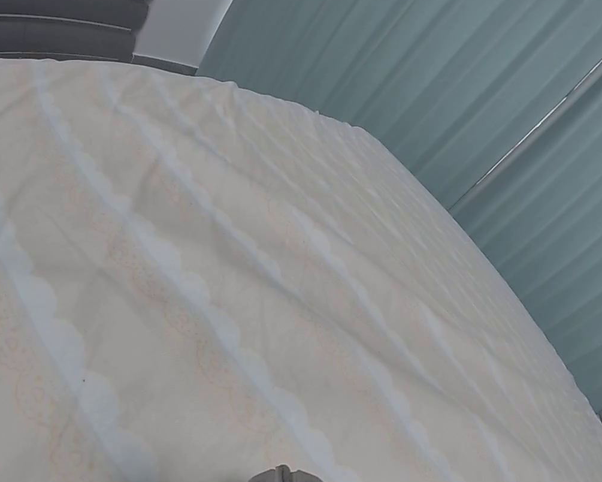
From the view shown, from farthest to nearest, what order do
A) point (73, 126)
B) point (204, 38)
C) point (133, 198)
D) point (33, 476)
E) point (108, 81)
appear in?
point (204, 38), point (108, 81), point (73, 126), point (133, 198), point (33, 476)

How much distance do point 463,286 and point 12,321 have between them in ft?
2.021

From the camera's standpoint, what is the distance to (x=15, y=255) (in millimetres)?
124

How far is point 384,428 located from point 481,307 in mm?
449

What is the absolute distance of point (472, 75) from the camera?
121.0 centimetres

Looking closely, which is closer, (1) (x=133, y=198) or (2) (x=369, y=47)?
(1) (x=133, y=198)

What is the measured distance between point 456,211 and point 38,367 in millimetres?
1480

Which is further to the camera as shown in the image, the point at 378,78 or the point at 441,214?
the point at 378,78

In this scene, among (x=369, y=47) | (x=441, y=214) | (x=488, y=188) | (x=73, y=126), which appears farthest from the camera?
(x=369, y=47)

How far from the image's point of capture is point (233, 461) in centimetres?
11.5

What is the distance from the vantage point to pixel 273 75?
172.4 centimetres

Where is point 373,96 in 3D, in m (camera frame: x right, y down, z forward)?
(0.342, -0.698, 1.460)

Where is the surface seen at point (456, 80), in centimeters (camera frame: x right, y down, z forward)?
(66.1, -71.8, 125.1)

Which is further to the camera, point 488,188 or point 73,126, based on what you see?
point 488,188

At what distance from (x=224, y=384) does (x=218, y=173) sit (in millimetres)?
205

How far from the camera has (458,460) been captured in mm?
197

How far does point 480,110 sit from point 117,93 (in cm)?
137.2

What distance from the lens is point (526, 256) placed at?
1187 millimetres

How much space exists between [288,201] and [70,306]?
0.808 ft

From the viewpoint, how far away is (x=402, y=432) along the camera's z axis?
7.27 inches

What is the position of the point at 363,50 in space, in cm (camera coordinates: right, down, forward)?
(30.3, -93.1, 144.0)

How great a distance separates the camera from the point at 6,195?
14.7cm

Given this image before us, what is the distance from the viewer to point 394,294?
1.029 feet
